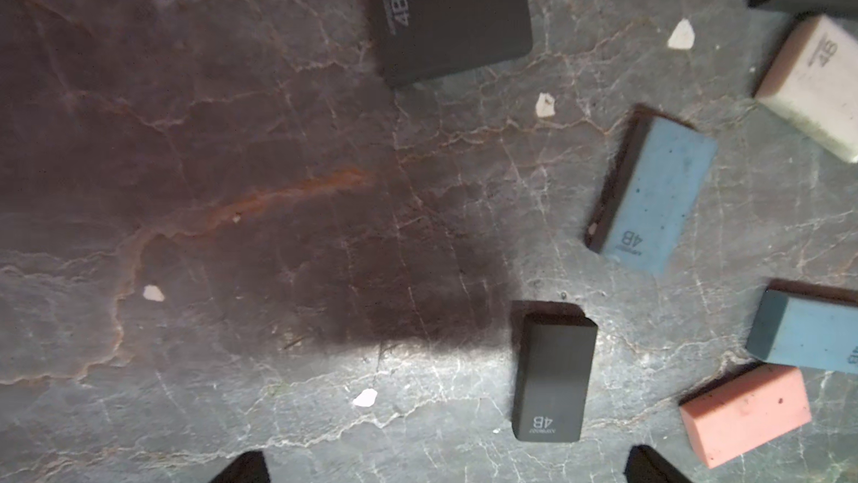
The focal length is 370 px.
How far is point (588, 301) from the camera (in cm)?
13.7
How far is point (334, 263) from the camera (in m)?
0.126
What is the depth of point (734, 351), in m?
0.147
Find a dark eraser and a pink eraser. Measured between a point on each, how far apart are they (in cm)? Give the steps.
Dark eraser: pixel (557, 346), depth ≈ 12.9 cm
Pink eraser: pixel (757, 407), depth ≈ 14.2 cm
Offset across the image ≈ 8.5 cm
Depth offset = 14.2 - 12.9 = 1.3 cm
Total distance = sqrt(offset across the image^2 + depth offset^2) = sqrt(8.5^2 + 1.3^2) = 8.6 cm
